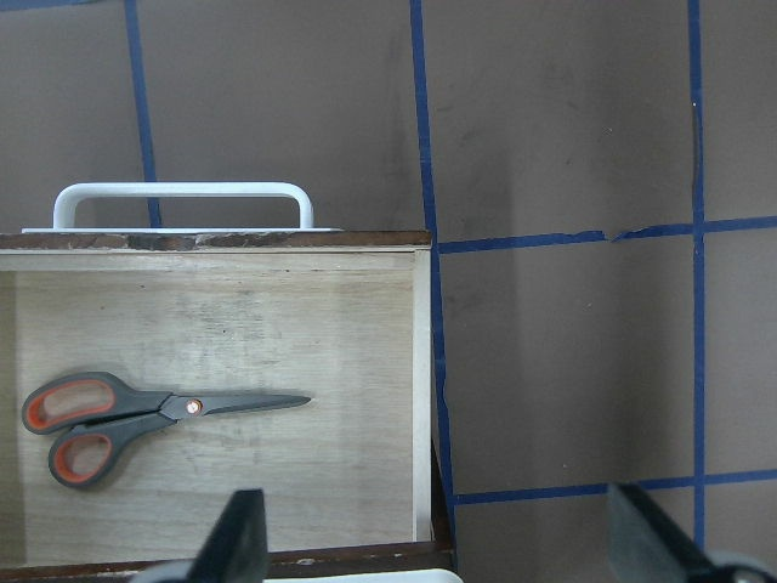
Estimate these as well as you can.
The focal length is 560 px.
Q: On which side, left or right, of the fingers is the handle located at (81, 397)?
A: Left
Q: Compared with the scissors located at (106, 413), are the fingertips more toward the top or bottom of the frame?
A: Bottom
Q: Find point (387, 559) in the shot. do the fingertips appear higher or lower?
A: Higher
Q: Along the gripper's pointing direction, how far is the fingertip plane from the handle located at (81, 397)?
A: 0.230m
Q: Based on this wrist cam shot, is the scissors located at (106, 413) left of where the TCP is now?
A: Yes
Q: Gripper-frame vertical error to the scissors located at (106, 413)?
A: 0.047m down
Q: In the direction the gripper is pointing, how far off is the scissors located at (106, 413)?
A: 0.225m
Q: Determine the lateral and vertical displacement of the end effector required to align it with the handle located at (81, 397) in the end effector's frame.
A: 0.229m left and 0.037m down
